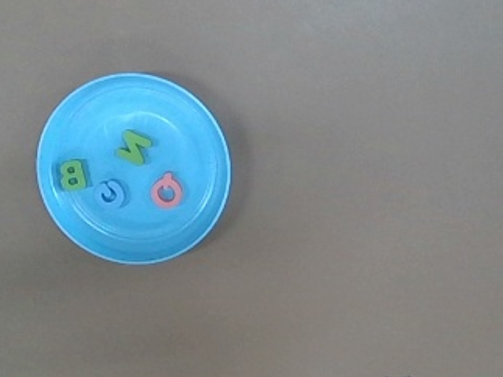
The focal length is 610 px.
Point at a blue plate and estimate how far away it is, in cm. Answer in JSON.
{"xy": [134, 172], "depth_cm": 63.3}
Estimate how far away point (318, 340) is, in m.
0.668
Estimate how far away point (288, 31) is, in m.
0.606
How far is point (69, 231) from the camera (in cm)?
62.8
